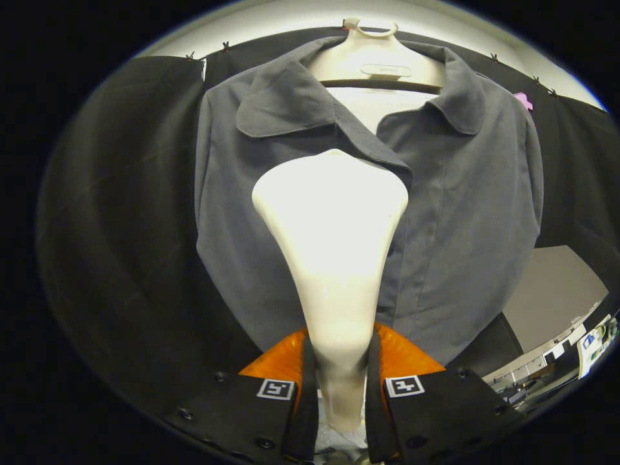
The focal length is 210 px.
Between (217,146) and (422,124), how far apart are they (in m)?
0.213

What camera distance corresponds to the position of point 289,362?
0.284 ft

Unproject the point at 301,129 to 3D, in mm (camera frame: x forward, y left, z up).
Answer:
(170, 11, 106)

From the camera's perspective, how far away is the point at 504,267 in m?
0.215

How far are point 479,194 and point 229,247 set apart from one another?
30.1 cm

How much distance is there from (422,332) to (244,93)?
0.433 m

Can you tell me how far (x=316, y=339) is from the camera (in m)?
0.103

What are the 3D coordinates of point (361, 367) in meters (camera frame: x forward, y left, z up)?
(0.097, -0.027, -0.091)

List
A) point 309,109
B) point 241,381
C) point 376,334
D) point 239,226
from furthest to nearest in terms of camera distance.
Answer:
point 239,226 > point 309,109 > point 376,334 > point 241,381

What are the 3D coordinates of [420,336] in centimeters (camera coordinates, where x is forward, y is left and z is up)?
(25.9, -16.7, -18.8)

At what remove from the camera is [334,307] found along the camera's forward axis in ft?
0.338

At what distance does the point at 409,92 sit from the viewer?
154mm

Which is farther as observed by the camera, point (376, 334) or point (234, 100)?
point (234, 100)

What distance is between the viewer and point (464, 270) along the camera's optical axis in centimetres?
22.3

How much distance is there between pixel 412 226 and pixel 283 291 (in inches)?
6.37

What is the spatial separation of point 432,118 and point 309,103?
11.8cm

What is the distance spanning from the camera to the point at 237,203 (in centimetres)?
21.5

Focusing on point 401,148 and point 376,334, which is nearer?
point 376,334

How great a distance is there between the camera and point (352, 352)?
97 mm

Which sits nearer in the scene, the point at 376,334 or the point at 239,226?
the point at 376,334

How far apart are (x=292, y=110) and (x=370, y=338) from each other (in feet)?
0.702

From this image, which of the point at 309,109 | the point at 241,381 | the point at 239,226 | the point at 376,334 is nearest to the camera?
the point at 241,381

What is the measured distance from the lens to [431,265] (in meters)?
0.219
